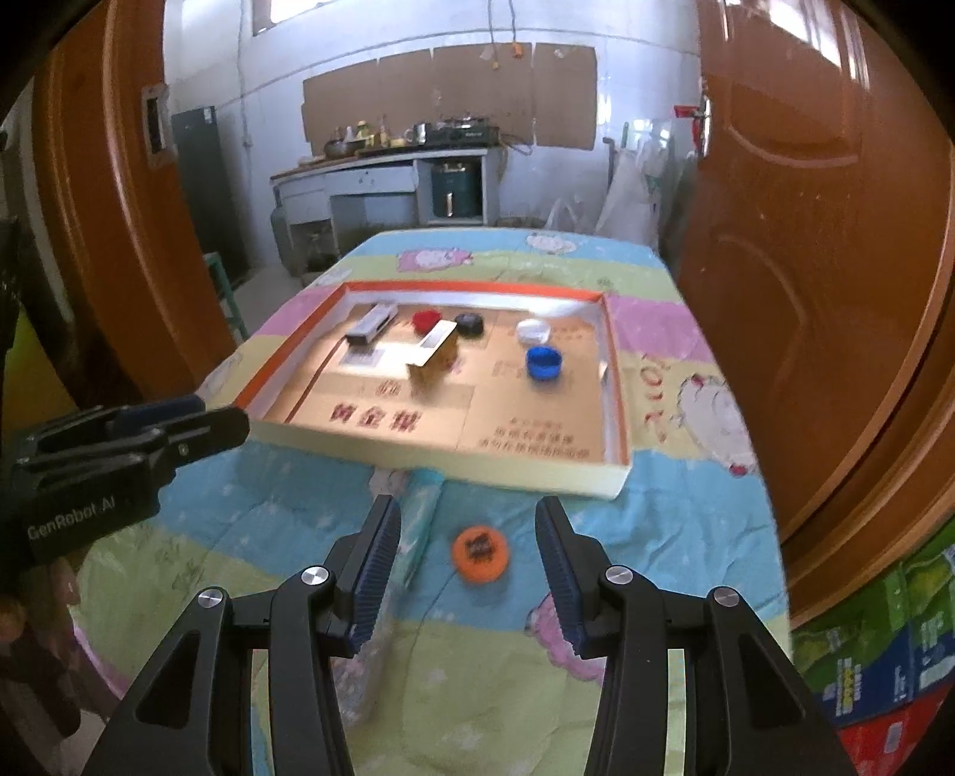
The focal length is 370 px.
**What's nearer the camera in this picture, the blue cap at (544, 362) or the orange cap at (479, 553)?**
orange cap

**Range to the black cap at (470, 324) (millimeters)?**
348

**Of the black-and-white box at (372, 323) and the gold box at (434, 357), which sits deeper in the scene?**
black-and-white box

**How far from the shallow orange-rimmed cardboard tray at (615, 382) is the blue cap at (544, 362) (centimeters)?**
6.5

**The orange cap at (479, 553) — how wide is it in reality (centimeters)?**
3.2

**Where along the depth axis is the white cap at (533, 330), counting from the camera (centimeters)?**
33.7

